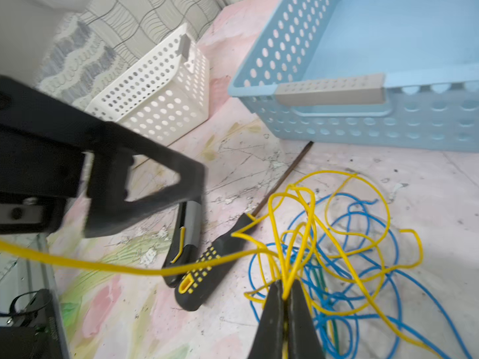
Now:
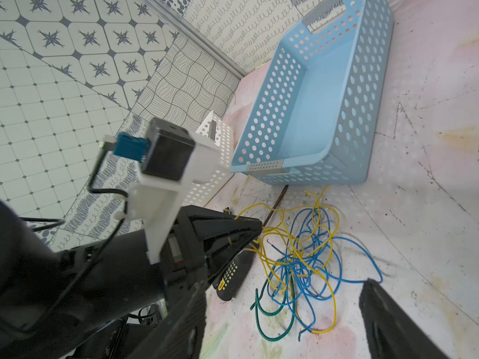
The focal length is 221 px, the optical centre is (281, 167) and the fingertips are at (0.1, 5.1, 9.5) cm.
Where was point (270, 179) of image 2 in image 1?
[295, 125]
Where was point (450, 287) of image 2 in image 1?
out of view
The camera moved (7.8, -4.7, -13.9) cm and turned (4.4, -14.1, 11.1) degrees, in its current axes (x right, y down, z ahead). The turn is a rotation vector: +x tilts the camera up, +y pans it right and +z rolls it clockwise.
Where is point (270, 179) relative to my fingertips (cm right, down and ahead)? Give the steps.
Same point in image 1: (295, 125)
Lens distortion: small
Corrected for the turn = (295, 125) rotated by (-4.4, 14.1, -11.1) degrees = (344, 134)
Disparity in x = 344 - 270 = 74 px
Pixels from centre = 344 - 281 = 63 px
Depth = (focal length × move right - pixels from centre × move ahead) / disparity = (221 × 7.8 - 63 × (-13.9)) / 74 = (1723.8 - (-875.7)) / 74 = 2599.5 / 74 = 35.1 cm
Right of the camera = (x - centre x) × depth / focal length = (270 - 281) × 35.1 / 221 = -1.7 cm
Down from the camera = (y - centre y) × depth / focal length = (179 - 167) × 35.1 / 221 = 1.9 cm
Offset = (right, down, depth) - fingertips = (-1.7, 1.9, 35.1) - (0.1, 5.1, 9.5) = (-1.8, -3.2, 25.6) cm
Between the fingers? no
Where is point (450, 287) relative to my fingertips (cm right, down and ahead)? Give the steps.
Same point in image 1: out of view, so can't triangulate
Depth ≈ 16.8 cm
Right of the camera ≈ 12.8 cm
Down from the camera ≈ 8.6 cm
Offset = (right, down, depth) - fingertips = (12.8, 8.6, 16.8) - (0.1, 5.1, 9.5) = (12.7, 3.5, 7.3) cm
Between the fingers? no
